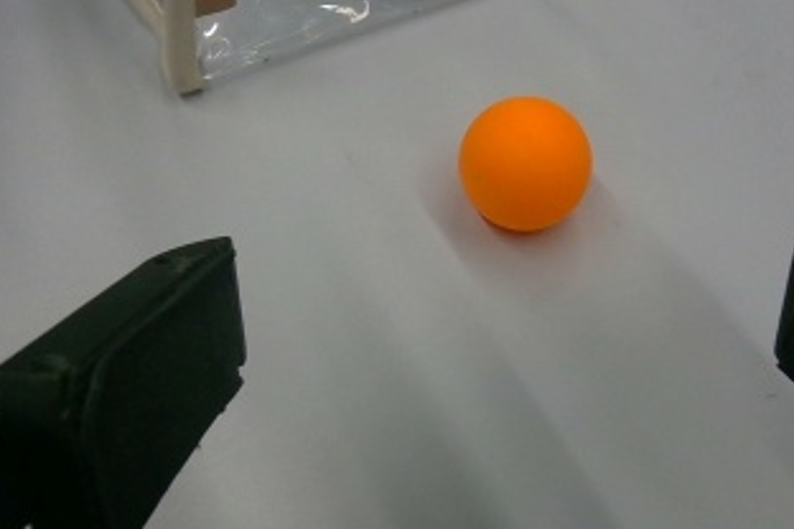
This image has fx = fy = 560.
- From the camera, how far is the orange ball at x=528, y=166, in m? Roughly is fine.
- 0.15 metres.
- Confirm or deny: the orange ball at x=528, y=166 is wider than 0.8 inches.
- Yep.
